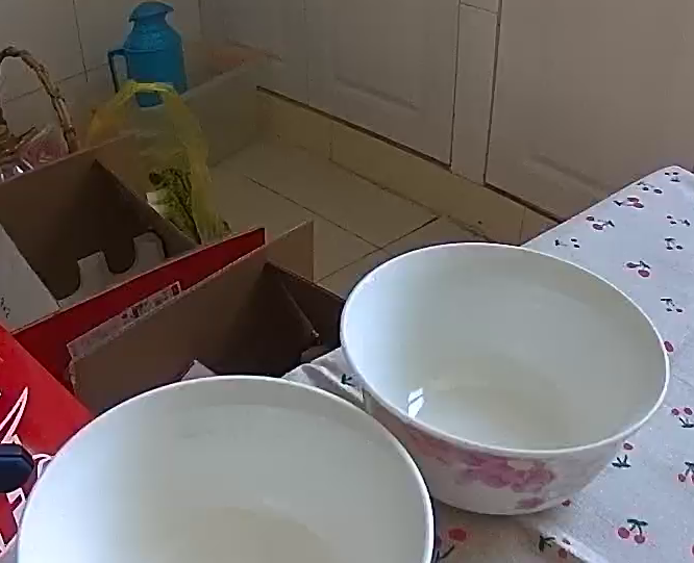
is the spot at <614, 39> closer than 200 cm to the camera
(Y/N)
=> Y.
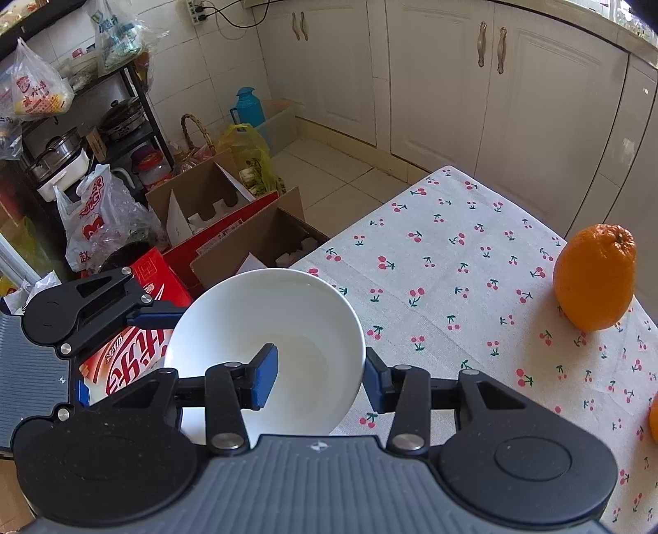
is the spot at <397, 166> closer than 80 cm to the camera
(Y/N)
=> N.
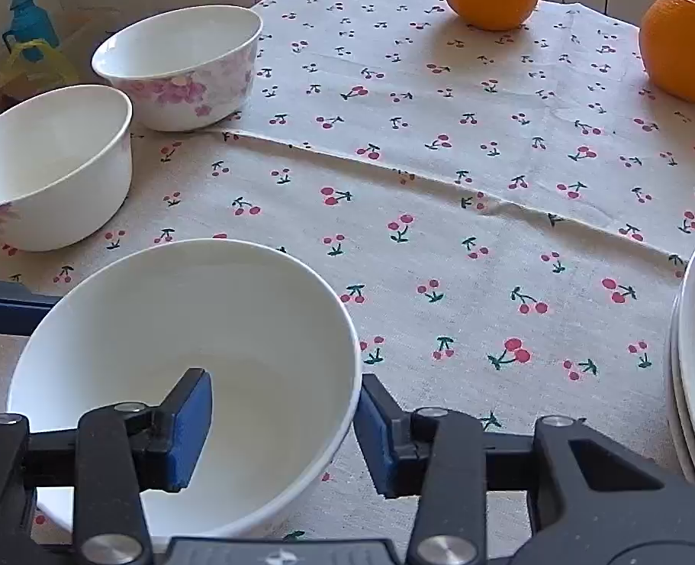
is the spot at <577, 405> closer than 50 cm to the camera
(Y/N)
=> Y.
